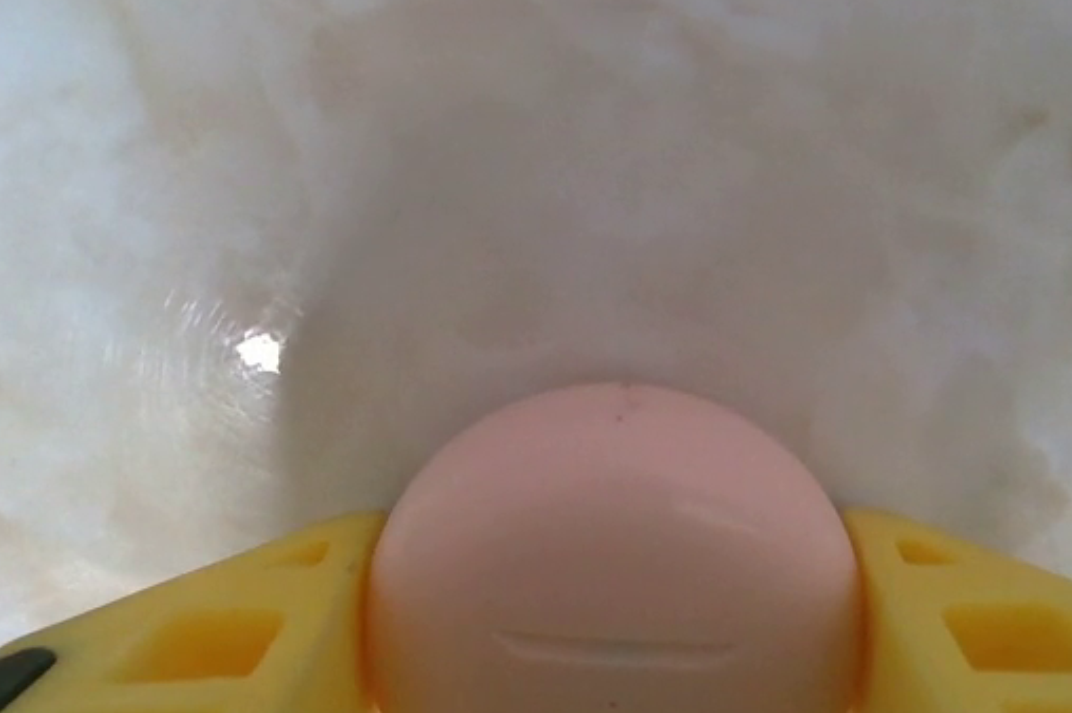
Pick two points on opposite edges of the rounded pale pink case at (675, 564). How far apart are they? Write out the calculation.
True size: about 4.6 cm
Edge pixels: (374, 564), (853, 564)
Apparent size = 853 - 374 = 479 px
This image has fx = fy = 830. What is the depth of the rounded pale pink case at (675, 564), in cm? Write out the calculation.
Depth = focal length * true size / apparent size = 830 * 4.6 / 479 = 8.0 cm
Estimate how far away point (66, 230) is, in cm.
8.3
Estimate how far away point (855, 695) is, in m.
0.082
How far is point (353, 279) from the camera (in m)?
0.084
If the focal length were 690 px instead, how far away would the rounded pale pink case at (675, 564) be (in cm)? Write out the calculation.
Depth = focal length * true size / apparent size = 690 * 4.6 / 479 = 6.6 cm
